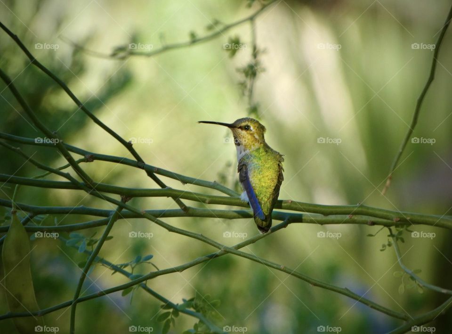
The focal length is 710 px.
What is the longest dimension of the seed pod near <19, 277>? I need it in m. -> It's about 0.082m long.
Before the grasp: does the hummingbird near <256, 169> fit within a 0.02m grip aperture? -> No.
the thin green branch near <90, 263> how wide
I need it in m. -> It's about 0.003m across.
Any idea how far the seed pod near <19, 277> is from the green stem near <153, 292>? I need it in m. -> It comes to 0.094m.
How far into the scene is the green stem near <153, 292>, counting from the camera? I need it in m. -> About 0.513m.
